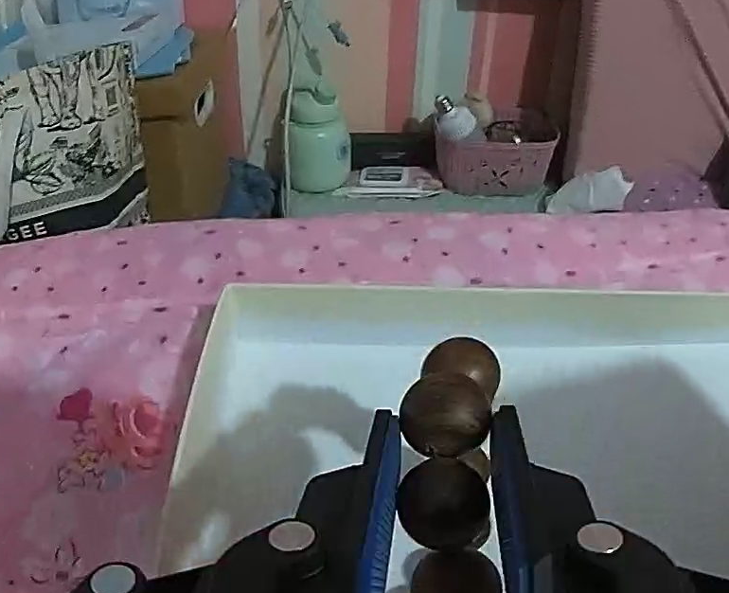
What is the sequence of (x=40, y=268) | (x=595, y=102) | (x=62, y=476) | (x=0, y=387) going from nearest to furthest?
(x=62, y=476), (x=0, y=387), (x=40, y=268), (x=595, y=102)

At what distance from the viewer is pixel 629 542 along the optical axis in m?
0.069

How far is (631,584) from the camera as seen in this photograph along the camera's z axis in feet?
0.200

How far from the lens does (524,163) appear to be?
0.883m

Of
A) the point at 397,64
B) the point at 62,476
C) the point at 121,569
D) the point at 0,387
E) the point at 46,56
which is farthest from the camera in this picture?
the point at 397,64

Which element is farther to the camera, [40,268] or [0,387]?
[40,268]

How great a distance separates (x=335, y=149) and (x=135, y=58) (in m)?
0.358

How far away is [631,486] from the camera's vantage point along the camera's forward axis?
0.202m

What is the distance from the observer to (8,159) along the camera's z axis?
0.456 m

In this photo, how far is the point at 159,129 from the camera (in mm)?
645

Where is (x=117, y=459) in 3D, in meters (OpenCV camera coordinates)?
(-0.099, 0.064, 0.211)

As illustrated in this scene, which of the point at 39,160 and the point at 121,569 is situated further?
the point at 39,160

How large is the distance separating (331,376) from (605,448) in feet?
0.383

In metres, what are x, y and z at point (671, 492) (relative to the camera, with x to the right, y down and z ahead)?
(0.118, 0.078, 0.198)

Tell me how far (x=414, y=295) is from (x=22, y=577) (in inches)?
7.66

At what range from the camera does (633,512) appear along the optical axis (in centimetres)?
19.3

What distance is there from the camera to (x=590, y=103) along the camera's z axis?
79.4cm

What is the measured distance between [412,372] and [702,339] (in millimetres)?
146

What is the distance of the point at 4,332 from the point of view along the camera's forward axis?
0.827 ft

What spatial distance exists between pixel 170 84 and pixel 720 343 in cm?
61.3

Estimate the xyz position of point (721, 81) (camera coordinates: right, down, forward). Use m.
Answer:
(0.574, -0.354, 0.781)

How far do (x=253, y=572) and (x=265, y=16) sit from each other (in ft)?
2.929

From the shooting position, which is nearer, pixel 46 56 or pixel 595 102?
pixel 46 56
